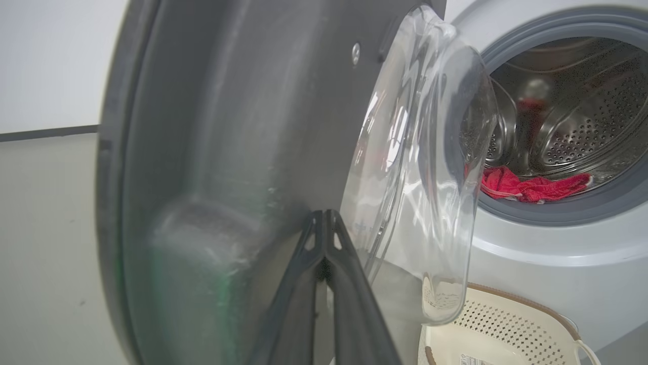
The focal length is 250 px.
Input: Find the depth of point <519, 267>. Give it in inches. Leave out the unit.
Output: 19.7
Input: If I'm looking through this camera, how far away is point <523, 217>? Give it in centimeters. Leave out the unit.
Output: 46.3
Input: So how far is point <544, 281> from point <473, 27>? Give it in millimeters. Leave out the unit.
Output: 504
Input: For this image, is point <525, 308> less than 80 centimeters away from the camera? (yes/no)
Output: yes
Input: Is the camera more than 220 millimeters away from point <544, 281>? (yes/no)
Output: yes
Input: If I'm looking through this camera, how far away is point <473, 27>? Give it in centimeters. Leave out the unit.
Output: 35.8
